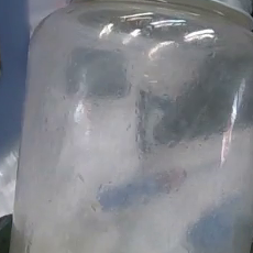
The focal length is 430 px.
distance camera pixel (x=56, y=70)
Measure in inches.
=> Looking through the camera, pixel (x=56, y=70) is about 4.3 in away.
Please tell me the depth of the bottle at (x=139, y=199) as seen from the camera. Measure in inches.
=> The estimated depth of the bottle at (x=139, y=199) from the camera is 4.1 in.
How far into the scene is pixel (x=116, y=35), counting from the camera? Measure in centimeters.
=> The range from the camera to pixel (x=116, y=35) is 10.3 cm.
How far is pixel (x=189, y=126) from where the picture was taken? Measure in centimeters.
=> Pixel (x=189, y=126) has a depth from the camera of 10.3 cm.
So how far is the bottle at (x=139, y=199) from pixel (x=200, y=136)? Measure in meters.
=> As the crow flies, the bottle at (x=139, y=199) to pixel (x=200, y=136) is 0.021 m.
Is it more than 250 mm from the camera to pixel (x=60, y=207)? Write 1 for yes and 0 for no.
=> 0
